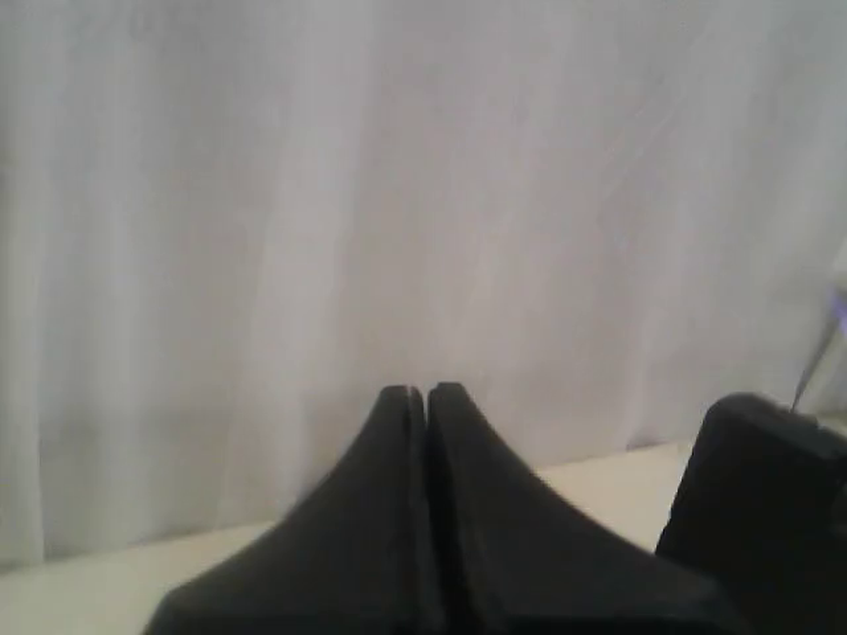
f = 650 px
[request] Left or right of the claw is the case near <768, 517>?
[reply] right
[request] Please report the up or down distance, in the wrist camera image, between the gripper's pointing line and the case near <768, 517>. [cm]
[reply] 21.3 centimeters down
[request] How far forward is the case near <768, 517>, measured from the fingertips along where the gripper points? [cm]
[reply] 24.2 centimeters
